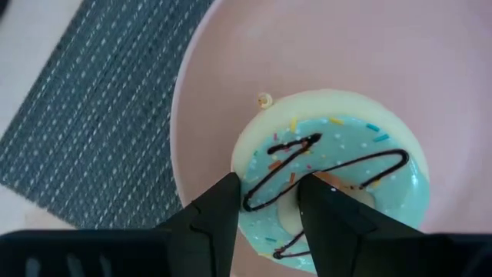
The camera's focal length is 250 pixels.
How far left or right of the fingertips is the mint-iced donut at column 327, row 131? Right by 2 centimeters.
